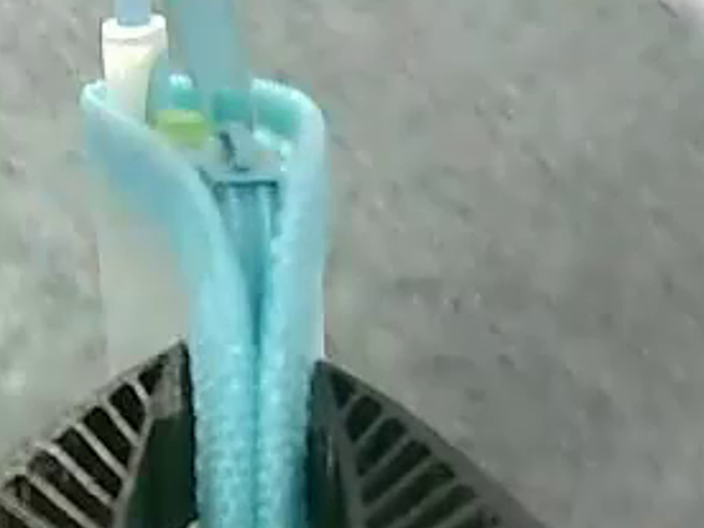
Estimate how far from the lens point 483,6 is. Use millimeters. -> Approximately 461mm.
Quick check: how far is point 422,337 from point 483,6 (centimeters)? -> I'd say 15.7cm.
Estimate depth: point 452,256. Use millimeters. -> Somewhere near 397mm.
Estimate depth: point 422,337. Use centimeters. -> About 37.7cm.
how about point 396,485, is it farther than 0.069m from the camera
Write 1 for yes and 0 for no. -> 1
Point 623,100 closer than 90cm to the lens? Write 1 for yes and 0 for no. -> 1
